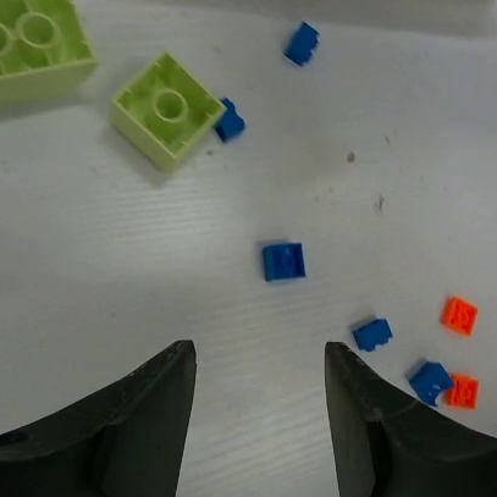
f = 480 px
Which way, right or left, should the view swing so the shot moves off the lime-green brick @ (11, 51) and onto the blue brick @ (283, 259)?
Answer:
Right.
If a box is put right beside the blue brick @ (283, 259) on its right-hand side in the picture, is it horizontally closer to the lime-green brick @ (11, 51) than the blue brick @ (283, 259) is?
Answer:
No.
